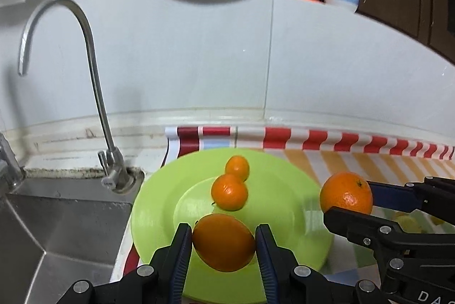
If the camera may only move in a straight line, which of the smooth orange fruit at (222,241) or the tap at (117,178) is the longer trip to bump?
The tap
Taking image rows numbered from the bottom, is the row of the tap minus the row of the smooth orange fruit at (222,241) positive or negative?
Positive
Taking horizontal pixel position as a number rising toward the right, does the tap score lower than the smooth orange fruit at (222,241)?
Yes
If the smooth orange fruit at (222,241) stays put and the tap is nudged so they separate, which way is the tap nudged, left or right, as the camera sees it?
Left
